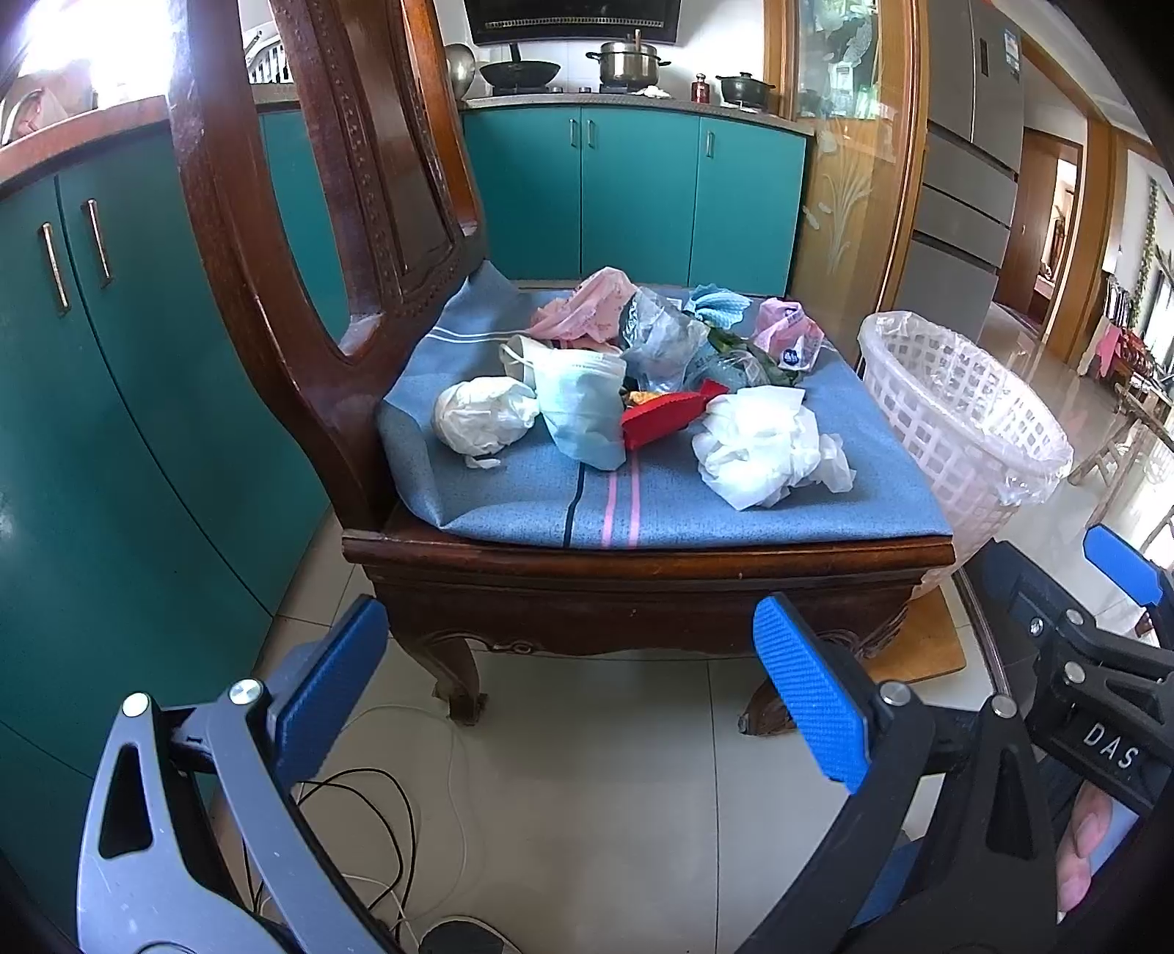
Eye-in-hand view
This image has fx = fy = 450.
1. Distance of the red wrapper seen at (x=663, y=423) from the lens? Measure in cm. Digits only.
26.3
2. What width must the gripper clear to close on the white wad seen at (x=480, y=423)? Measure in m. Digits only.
0.062
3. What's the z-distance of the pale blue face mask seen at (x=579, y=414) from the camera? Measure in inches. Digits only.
10.5
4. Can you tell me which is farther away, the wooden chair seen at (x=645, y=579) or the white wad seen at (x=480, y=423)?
white wad
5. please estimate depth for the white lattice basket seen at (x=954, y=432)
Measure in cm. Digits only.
25.9
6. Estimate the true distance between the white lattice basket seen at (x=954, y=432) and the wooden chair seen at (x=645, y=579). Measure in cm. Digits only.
28.0
